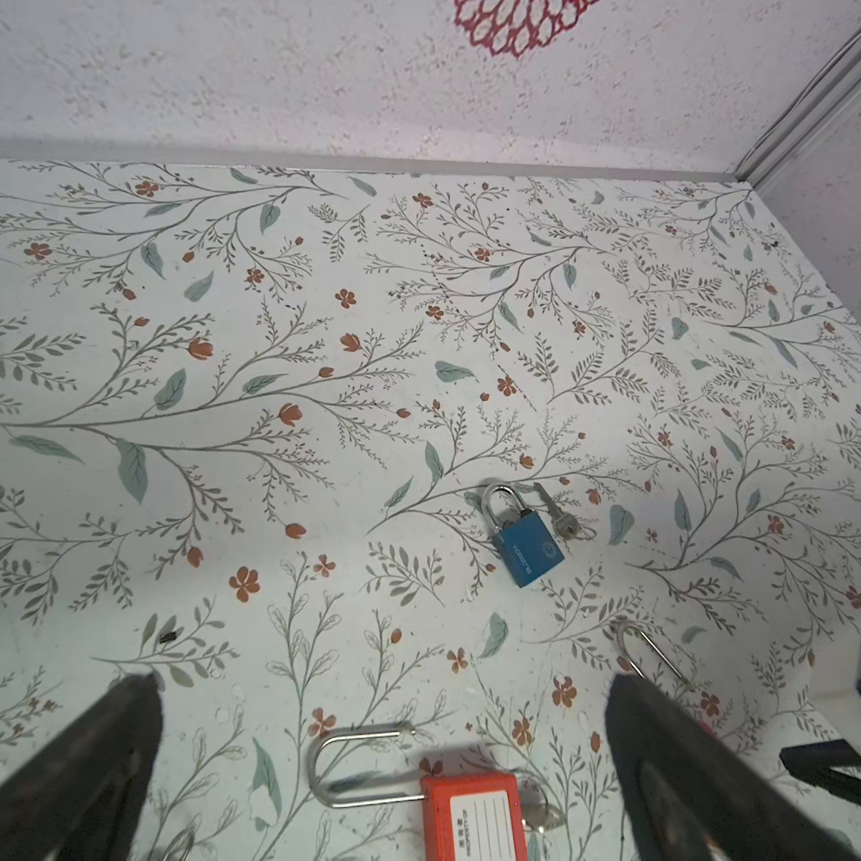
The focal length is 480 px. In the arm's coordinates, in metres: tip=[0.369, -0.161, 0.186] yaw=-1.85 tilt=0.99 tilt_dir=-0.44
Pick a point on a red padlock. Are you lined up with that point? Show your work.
Red padlock: pixel (475, 829)
Going straight down, the gripper lands at: (293, 709)
Gap right in the picture ≈ 0.088 m
Gap up in the picture ≈ -0.048 m
Picture right, in the arm's axes = (cos(yaw), sin(yaw)) = (cos(-1.85), sin(-1.85)) = (-0.276, -0.961)
Picture up, in the arm's axes = (-sin(yaw), cos(yaw)) = (0.961, -0.276)
Move = gap right * picture right + gap up * picture up = 0.088 * (-0.276, -0.961) + (-0.048) * (0.961, -0.276) = (-0.070, -0.071) m
New position = tip + move = (0.369, -0.161) + (-0.070, -0.071) = (0.299, -0.232) m
Length of the move = sqrt((-0.070)^2 + (-0.071)^2) = 0.100 m
Lined up (within 0.02 m)? 0.100 >= 0.02, so no
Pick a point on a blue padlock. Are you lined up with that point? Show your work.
Blue padlock: pixel (522, 539)
Going straight down, the gripper lands at: (293, 709)
Gap right in the picture ≈ 0.136 m
Gap up in the picture ≈ 0.088 m
Picture right, in the arm's axes = (cos(yaw), sin(yaw)) = (cos(-1.85), sin(-1.85)) = (-0.276, -0.961)
Picture up, in the arm's axes = (-sin(yaw), cos(yaw)) = (0.961, -0.276)
Move = gap right * picture right + gap up * picture up = 0.136 * (-0.276, -0.961) + 0.088 * (0.961, -0.276) = (0.047, -0.155) m
New position = tip + move = (0.369, -0.161) + (0.047, -0.155) = (0.416, -0.316) m
Length of the move = sqrt(0.047^2 + (-0.155)^2) = 0.162 m
Lined up (within 0.02 m)? 0.162 >= 0.02, so no
